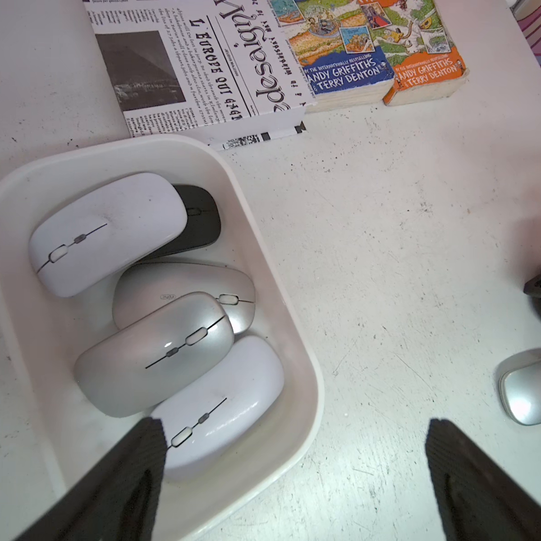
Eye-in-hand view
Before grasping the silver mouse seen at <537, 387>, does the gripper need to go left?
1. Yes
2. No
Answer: 2.
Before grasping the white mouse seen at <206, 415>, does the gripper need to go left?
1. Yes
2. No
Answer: 1.
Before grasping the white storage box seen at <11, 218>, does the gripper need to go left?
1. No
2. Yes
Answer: 2.
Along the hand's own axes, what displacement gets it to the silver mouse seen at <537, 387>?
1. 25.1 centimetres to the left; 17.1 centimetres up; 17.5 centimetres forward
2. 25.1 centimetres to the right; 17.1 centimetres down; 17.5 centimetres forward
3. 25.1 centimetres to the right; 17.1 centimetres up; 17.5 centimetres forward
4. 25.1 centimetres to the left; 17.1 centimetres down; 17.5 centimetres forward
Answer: 2.
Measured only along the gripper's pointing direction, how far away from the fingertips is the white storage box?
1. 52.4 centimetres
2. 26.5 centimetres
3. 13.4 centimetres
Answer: 3.
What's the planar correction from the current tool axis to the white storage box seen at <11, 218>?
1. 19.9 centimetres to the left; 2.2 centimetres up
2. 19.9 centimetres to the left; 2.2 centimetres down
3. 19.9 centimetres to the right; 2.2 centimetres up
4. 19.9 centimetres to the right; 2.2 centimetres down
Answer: 1.
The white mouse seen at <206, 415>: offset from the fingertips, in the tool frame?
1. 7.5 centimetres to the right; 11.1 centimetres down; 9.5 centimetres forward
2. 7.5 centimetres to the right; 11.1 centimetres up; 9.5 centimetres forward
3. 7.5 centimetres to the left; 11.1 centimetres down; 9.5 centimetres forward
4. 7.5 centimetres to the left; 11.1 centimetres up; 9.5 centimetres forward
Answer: 3.
